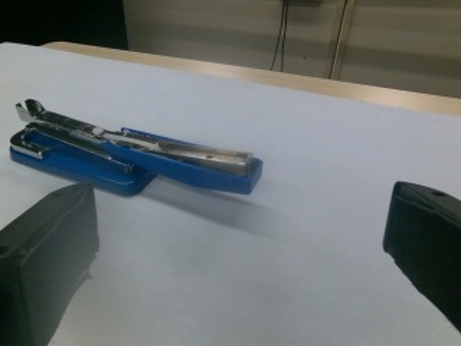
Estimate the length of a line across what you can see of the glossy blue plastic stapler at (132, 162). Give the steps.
Real span ≈ 4.7 cm
Endpoints: (125, 195), (140, 132)
Apparent span = √((140 − 125)² + (195 − 132)²) = 65 px
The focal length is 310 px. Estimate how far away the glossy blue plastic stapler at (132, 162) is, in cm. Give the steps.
Depth = focal length × real span ÷ apparent span = 310 × 4.7 ÷ 65 = 22.4 cm
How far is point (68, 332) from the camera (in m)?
0.15
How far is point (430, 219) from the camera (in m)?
0.08
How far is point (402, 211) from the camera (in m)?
0.08
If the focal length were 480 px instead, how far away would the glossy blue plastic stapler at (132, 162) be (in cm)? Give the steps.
Depth = focal length × real span ÷ apparent span = 480 × 4.7 ÷ 65 = 34.7 cm
